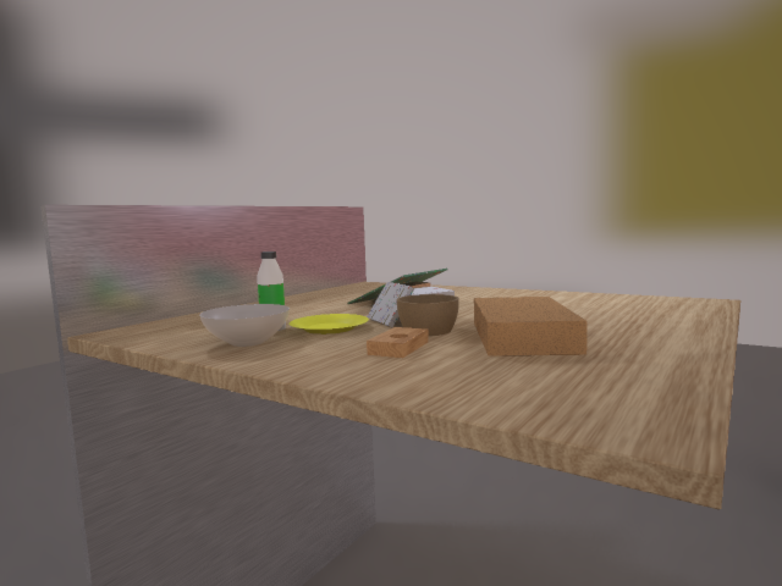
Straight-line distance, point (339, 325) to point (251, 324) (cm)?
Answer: about 22.4 cm
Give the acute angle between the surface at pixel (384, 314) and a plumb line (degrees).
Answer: about 36 deg
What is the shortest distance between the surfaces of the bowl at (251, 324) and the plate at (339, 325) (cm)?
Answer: about 2.8 cm
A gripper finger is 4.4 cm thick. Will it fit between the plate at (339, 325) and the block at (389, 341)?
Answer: yes
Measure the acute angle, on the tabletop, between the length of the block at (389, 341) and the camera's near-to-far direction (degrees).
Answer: about 25 deg
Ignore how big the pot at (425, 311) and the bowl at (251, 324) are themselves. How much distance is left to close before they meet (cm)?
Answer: about 19.5 cm
